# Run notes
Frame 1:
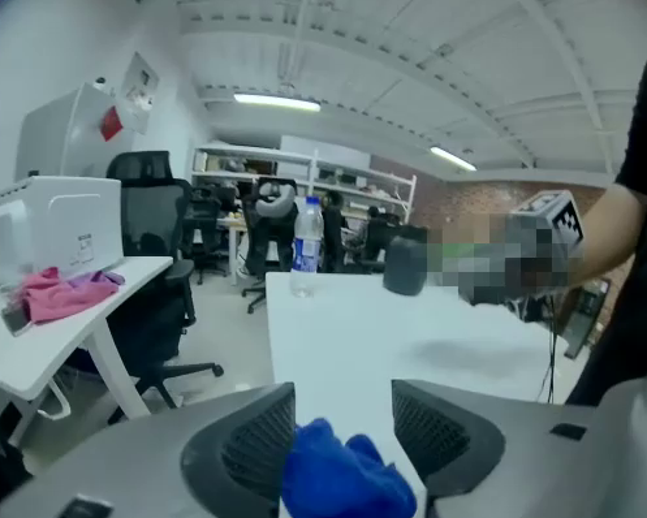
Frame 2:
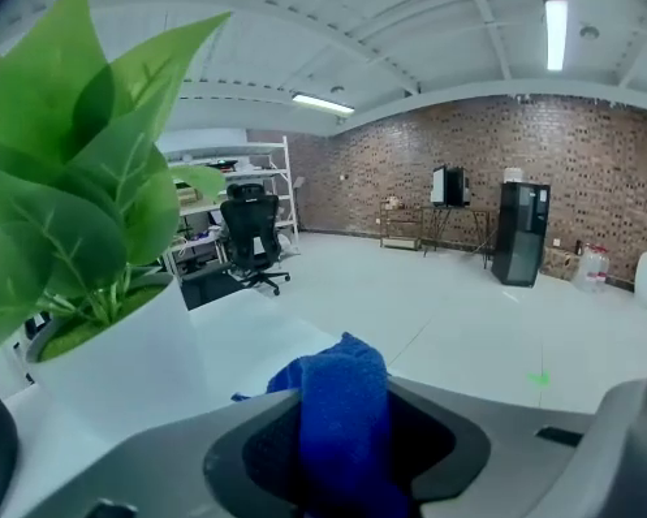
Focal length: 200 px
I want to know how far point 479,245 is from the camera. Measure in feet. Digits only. 8.5
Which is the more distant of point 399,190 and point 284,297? point 399,190
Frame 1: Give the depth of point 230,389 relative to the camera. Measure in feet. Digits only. 3.1
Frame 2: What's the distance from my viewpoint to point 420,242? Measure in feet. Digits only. 10.1
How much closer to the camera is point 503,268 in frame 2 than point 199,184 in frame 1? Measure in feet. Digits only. 4.6
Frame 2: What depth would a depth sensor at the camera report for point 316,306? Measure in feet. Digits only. 5.6
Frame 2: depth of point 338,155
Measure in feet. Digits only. 14.7
